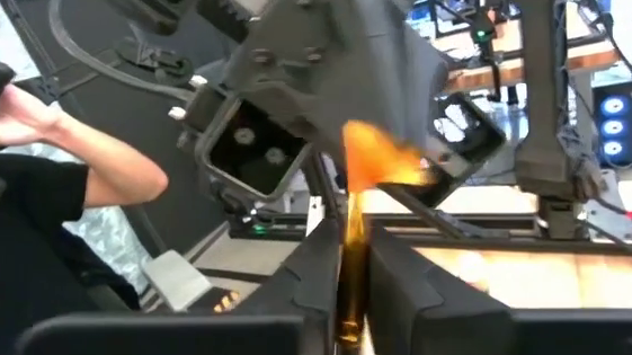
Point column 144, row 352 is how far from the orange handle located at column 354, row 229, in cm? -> about 6.3 centimeters
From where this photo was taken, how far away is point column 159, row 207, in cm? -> about 228.2 centimeters
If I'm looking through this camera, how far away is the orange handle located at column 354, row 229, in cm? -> about 9.1 centimeters
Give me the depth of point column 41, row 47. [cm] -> about 171.9 centimeters
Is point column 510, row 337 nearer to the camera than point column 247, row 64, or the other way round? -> point column 510, row 337
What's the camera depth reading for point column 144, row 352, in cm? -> about 3.4 centimeters
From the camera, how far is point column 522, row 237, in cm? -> about 53.6 centimeters
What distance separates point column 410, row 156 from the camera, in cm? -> about 8.9 centimeters
